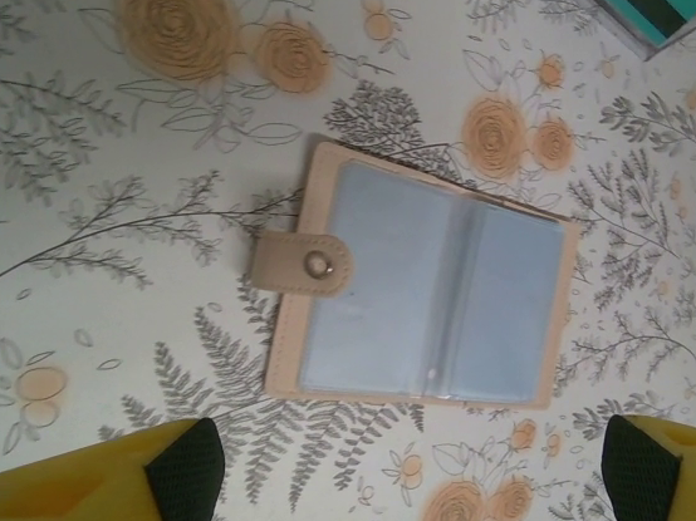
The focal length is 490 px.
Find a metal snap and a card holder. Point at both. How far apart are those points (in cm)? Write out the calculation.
Metal snap: pixel (318, 266), depth ~ 17.0 cm
Card holder: pixel (439, 306), depth ~ 22.5 cm
Difference across the image ~ 5.0 cm
Depth difference = 22.5 - 17.0 = 5.5 cm
Total distance = sqrt(difference across the image**2 + depth difference**2) = sqrt(5.0**2 + 5.5**2) = 7.4 cm
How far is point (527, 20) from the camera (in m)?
0.250
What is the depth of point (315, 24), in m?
0.195
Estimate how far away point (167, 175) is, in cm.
17.2
